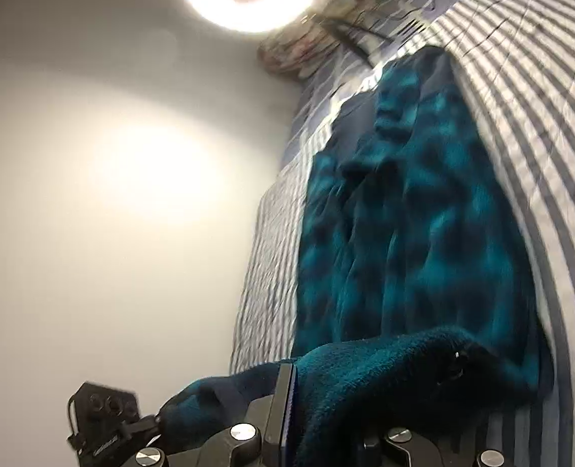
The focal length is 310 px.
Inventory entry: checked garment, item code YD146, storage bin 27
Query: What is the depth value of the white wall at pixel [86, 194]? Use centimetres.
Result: 67.2cm or so.
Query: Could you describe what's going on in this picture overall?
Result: A teal and dark checked garment is spread out on striped fabric, next to a plain white wall. In the foreground, a dark gripper is at a raised fold of teal and dark cloth. A bright light glows at the top, near some bunched-up material.
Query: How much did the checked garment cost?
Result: The photo doesn't show what it cost, so I can't tell.
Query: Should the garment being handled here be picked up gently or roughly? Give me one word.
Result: Gently
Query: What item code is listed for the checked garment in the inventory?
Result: The listed item code is YD146.
